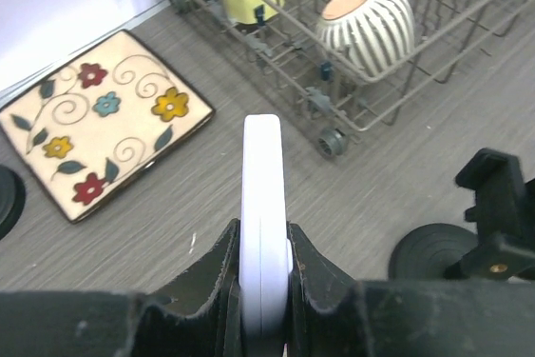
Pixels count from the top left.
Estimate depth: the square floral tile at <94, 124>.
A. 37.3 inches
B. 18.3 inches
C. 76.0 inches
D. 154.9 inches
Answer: B
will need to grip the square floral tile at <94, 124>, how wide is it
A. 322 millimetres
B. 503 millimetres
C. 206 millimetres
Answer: C
